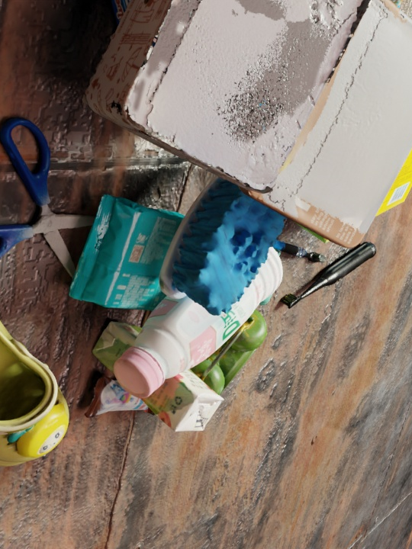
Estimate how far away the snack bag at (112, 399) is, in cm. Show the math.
Edge pixels: (85, 413), (147, 406)
True size ≈ 6.4 cm
Apparent size = sqrt((147 - 85)^2 + (413 - 406)^2) = 62 px
Focal length ≈ 700 px
Depth = focal length * true size / apparent size = 700 * 6.4 / 62 = 72.3 cm
